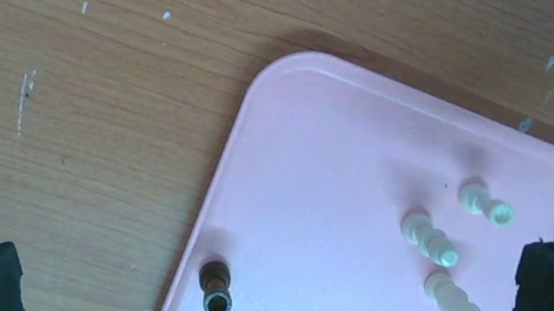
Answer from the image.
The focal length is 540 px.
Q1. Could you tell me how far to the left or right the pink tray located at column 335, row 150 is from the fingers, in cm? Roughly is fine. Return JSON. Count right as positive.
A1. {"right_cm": 4}

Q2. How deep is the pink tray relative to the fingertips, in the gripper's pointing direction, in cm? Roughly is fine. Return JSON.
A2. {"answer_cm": 17}

